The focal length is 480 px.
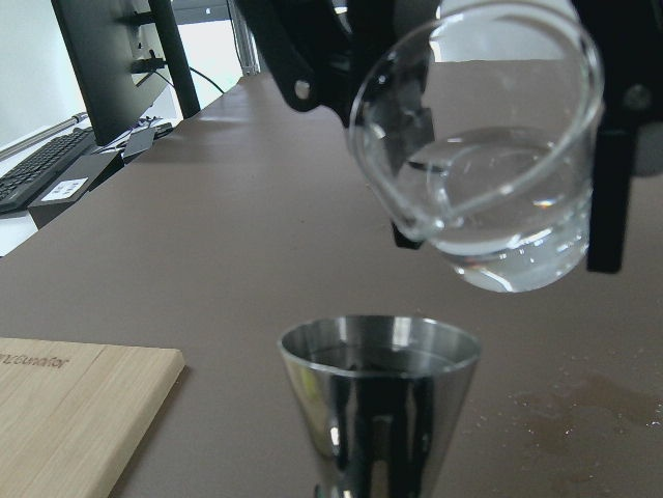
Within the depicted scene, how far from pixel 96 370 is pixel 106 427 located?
59 mm

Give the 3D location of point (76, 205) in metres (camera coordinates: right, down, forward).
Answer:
(-0.356, -0.064, 0.669)

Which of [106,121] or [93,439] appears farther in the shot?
[106,121]

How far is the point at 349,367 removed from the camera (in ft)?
0.430

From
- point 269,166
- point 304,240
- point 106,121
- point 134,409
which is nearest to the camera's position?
point 134,409

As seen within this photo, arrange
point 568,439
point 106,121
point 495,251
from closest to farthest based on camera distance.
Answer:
point 495,251 → point 568,439 → point 106,121

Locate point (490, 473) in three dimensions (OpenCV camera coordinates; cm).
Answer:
(9.0, 12.6, 27.4)

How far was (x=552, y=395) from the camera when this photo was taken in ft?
1.030

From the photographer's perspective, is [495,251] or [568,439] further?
[568,439]

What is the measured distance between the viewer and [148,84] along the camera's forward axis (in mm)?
1002

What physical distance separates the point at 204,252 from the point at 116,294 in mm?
97

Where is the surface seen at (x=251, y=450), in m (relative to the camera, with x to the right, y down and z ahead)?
(-0.051, 0.125, 0.304)

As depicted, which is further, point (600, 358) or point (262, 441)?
point (600, 358)

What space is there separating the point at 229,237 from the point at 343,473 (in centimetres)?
45.8

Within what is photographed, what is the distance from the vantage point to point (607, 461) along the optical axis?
0.272 m

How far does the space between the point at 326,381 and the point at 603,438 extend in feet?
0.856

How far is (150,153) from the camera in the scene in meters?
0.830

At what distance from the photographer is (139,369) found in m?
0.353

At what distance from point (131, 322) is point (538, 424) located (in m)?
0.337

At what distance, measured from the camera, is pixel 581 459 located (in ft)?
0.903

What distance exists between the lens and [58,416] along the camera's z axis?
323 mm

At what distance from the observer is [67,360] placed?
37.0cm

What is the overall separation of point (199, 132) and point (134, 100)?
14.7 centimetres
